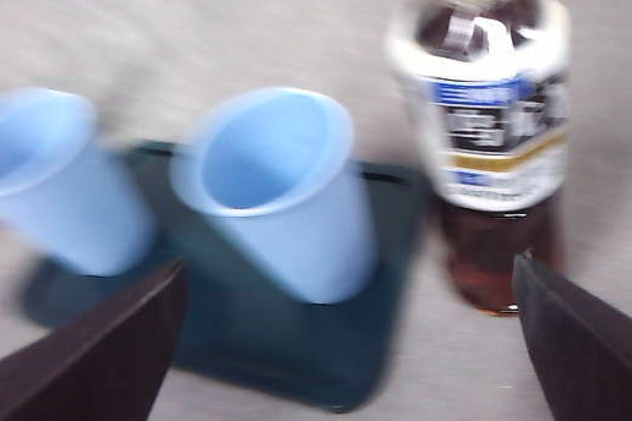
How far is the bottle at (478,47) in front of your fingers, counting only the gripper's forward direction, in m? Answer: Roughly 0.076 m
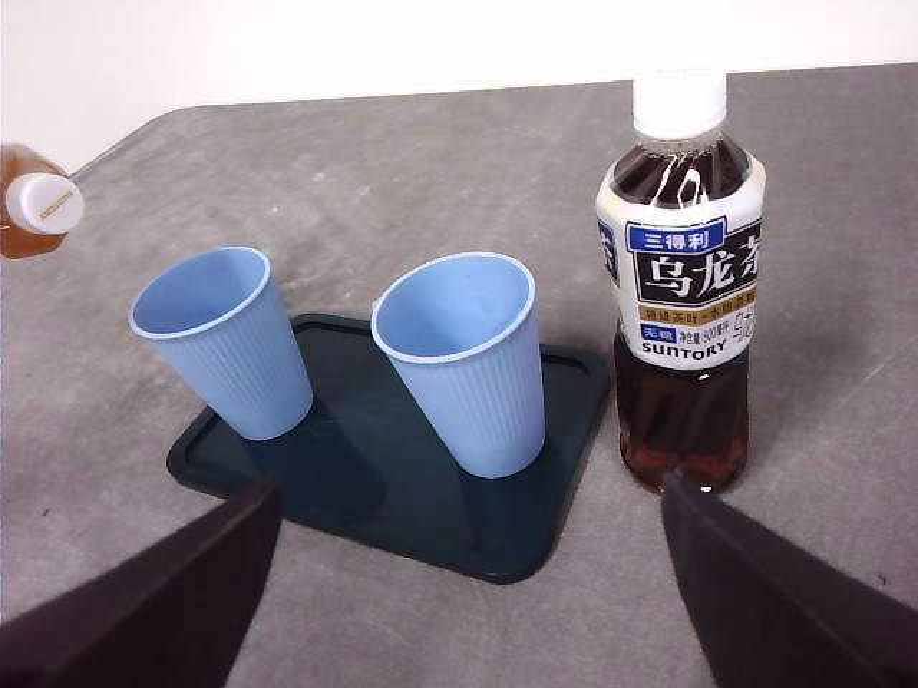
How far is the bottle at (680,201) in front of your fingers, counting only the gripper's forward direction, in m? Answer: Roughly 0.119 m
